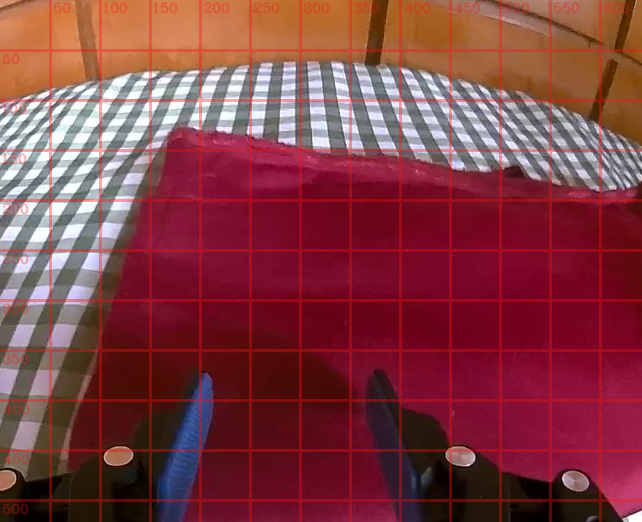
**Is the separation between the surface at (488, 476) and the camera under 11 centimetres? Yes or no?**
yes

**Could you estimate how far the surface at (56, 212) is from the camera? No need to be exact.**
24 centimetres

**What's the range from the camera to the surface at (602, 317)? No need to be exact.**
19 centimetres

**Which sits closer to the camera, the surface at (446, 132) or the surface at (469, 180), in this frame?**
the surface at (469, 180)

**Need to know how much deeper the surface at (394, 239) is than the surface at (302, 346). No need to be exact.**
5 centimetres

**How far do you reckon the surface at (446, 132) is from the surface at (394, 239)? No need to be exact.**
20 centimetres

